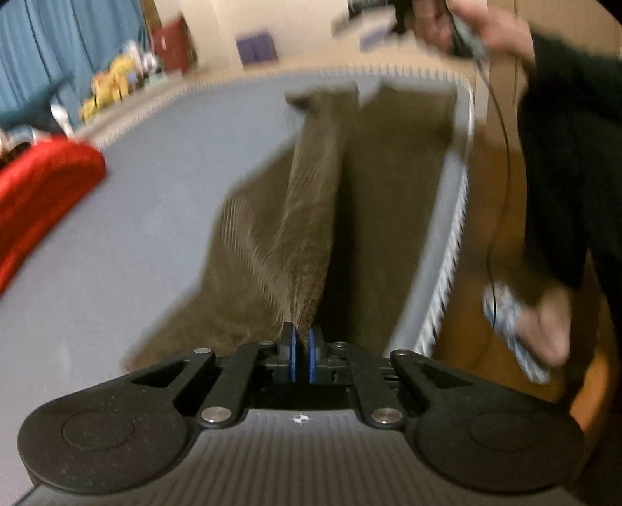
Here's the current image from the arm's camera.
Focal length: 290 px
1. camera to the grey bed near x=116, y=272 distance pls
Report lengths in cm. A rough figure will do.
42 cm
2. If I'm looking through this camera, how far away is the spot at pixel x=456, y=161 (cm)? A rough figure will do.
43 cm
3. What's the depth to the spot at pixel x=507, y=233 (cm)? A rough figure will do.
83 cm
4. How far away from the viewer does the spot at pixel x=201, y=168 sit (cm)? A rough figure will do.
59 cm
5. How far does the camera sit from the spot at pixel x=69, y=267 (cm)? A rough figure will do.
47 cm
